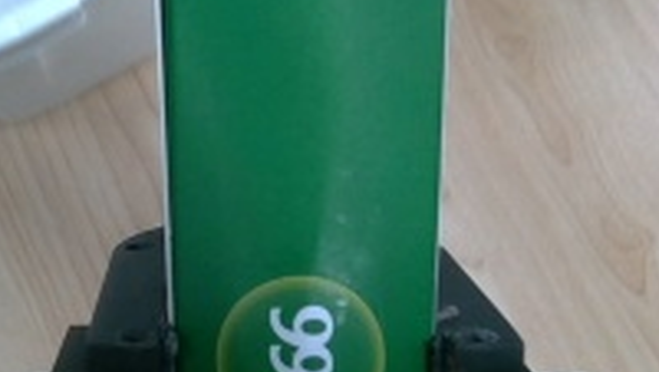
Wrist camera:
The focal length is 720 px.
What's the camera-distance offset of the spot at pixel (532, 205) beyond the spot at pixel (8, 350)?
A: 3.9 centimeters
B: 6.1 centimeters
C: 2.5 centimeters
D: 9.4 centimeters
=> B
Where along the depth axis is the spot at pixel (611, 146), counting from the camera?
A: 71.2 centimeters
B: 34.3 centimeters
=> B
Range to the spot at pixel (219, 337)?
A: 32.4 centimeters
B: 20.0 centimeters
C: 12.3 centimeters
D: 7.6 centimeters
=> D
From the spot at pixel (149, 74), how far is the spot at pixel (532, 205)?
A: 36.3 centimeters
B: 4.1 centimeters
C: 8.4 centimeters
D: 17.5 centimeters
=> D
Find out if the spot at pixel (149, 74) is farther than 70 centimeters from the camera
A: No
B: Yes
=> A
